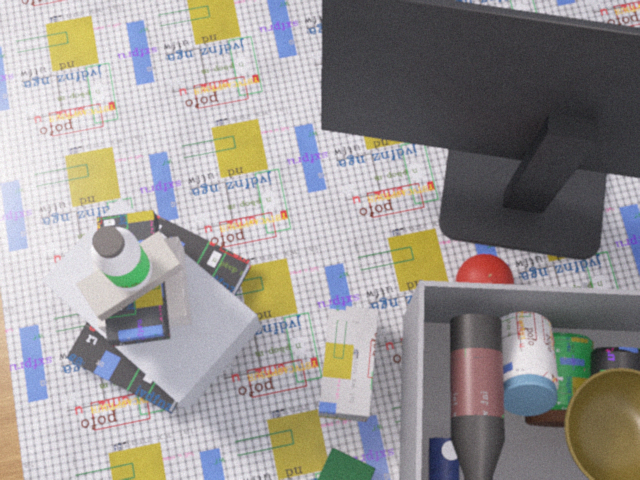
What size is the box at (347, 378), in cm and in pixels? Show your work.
Actual size ≈ 13.9 cm
Endpoints: (343, 419), (354, 307)
Size in pixels = √((354 - 343)² + (419 - 307)²) = 113 px
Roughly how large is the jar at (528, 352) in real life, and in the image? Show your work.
Actual size ≈ 12.3 cm
Endpoints: (527, 311), (532, 415)
Size in pixels = √((532 - 527)² + (415 - 311)²) = 104 px
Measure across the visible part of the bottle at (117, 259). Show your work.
Actual size ≈ 4.7 cm
Endpoints: (103, 273), (137, 241)
Size in pixels = √((137 - 103)² + (273 - 241)²) = 47 px
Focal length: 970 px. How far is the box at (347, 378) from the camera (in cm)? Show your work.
Distance = focal length × actual size / size in pixels = 970 × 13.9 / 113 = 119.3 cm
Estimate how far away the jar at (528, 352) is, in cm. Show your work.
Distance = focal length × actual size / size in pixels = 970 × 12.3 / 104 = 114.7 cm
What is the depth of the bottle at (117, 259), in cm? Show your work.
Distance = focal length × actual size / size in pixels = 970 × 4.7 / 47 = 97.0 cm
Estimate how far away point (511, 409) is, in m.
1.13
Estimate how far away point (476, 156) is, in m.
1.34
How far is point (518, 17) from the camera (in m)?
0.89
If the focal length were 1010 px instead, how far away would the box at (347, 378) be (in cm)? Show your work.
Distance = focal length × actual size / size in pixels = 1010 × 13.9 / 113 = 124.2 cm
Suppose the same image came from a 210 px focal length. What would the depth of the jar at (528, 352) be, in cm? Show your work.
Distance = focal length × actual size / size in pixels = 210 × 12.3 / 104 = 24.8 cm
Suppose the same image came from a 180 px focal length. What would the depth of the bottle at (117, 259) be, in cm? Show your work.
Distance = focal length × actual size / size in pixels = 180 × 4.7 / 47 = 18.0 cm
